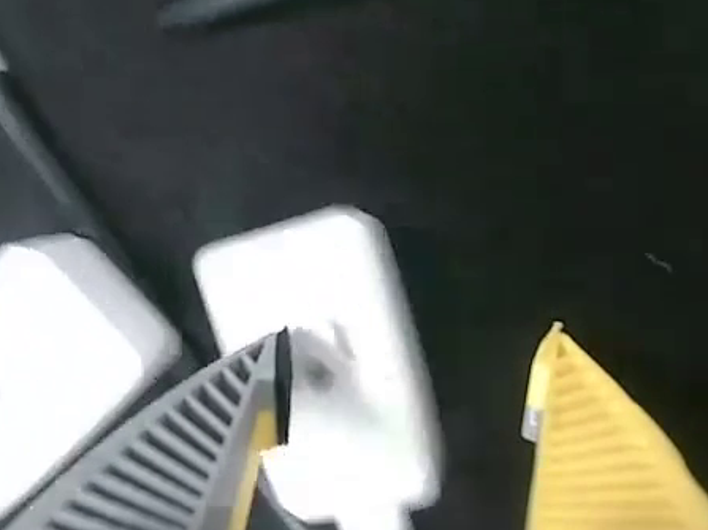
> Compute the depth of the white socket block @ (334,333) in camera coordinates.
12.1 cm from the camera.
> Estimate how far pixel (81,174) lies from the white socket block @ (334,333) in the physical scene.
5.9 cm
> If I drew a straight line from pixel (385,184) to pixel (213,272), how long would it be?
Looks like 3.6 cm.
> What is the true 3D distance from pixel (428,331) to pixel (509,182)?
It's about 3.1 cm.
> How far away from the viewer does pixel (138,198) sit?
It's roughly 13.6 cm from the lens.
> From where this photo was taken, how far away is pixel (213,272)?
Approximately 12.4 cm.
